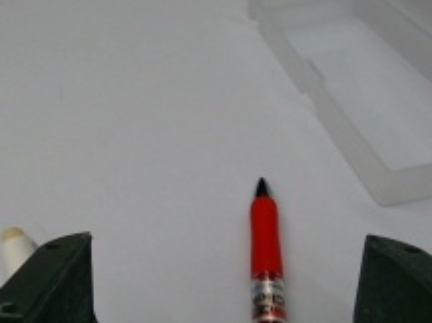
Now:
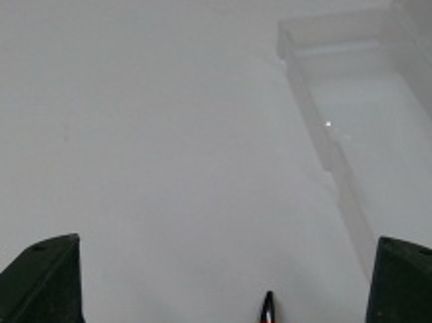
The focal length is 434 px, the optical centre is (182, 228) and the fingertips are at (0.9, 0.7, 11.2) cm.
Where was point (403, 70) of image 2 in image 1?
[362, 15]
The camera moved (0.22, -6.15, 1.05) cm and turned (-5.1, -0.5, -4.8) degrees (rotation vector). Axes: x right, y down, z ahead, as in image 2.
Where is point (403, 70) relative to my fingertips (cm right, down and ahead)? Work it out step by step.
Match in image 1: (362, 15)
Lens distortion: small
Without the rotation = (362, 15) rotated by (5.1, 0.5, 4.8) degrees = (395, -19)
Disparity in y = -19 - 70 = -89 px
Pixels from centre = -19 - 228 = -247 px
Depth = (focal length · move down - pixels from centre · move ahead) / disparity = (434 · (-6.15) - (-247) · 1.05) / (-89) = (-2669.1 - (-259.35)) / (-89) = -2409.75 / (-89) = 27.1 cm
Right of the camera ≈ 13.9 cm
Down from the camera ≈ -10.0 cm
From the fingertips = (right, down, depth) - fingertips = (13.9, -10.0, 27.1) - (0.9, 0.7, 11.2) = (13.0, -10.7, 15.9) cm
Would closing now pinch that exact spot? no
